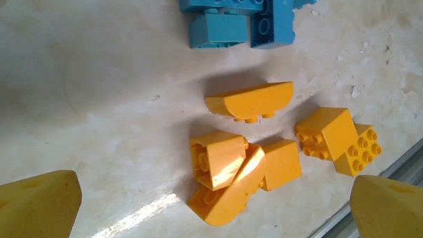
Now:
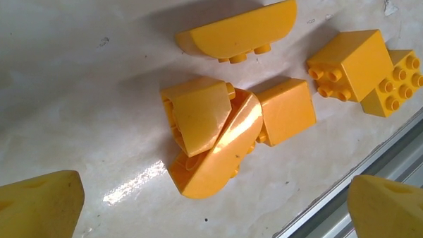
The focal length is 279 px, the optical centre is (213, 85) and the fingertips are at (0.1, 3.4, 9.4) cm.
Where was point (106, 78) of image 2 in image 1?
[152, 124]
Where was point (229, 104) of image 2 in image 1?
[244, 152]
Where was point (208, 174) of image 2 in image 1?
[225, 207]
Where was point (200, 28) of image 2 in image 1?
[231, 96]
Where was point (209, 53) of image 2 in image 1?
[233, 114]
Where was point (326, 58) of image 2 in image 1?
[310, 126]
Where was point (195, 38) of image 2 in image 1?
[226, 102]
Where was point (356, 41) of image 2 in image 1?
[332, 114]
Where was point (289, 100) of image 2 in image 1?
[283, 155]
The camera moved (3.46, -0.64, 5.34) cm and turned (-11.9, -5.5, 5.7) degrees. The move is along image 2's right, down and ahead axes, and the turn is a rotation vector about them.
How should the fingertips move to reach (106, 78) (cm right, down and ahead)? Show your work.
In image 1: (152, 124)
Lens distortion: small
Corrected for the turn = (152, 124) rotated by (11.9, 5.5, -5.7) degrees = (181, 70)
Parallax in x = 181 - 106 = 75 px
Pixels from centre = 181 - 213 = -32 px
Depth = (focal length * move right - pixels from centre * move ahead) / parallax = (279 * 3.46 - (-32) * 5.34) / 75 = (965.34 - (-170.88)) / 75 = 1136.22 / 75 = 15.1 cm
Right of the camera = (x - centre x) * depth / focal length = (106 - 213) * 15.1 / 279 = -5.8 cm
Down from the camera = (y - centre y) * depth / focal length = (78 - 85) * 15.1 / 279 = -0.4 cm
Offset = (right, down, depth) - fingertips = (-5.8, -0.4, 15.1) - (0.1, 3.4, 9.4) = (-5.9, -3.8, 5.7) cm
Is that point where the fingertips would close? no
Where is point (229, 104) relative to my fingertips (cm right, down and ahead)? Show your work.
In image 1: (244, 152)
Lens distortion: small
Corrected for the turn = (244, 152) rotated by (11.9, 5.5, -5.7) degrees = (274, 89)
Parallax in x = 274 - 229 = 45 px
Pixels from centre = 274 - 213 = 61 px
Depth = (focal length * move right - pixels from centre * move ahead) / parallax = (279 * 3.46 - 61 * 5.34) / 45 = (965.34 - 325.74) / 45 = 639.6 / 45 = 14.2 cm
Right of the camera = (x - centre x) * depth / focal length = (229 - 213) * 14.2 / 279 = 0.8 cm
Down from the camera = (y - centre y) * depth / focal length = (104 - 85) * 14.2 / 279 = 1.0 cm
Offset = (right, down, depth) - fingertips = (0.8, 1.0, 14.2) - (0.1, 3.4, 9.4) = (0.7, -2.4, 4.8) cm
Is that point where the fingertips would close? no
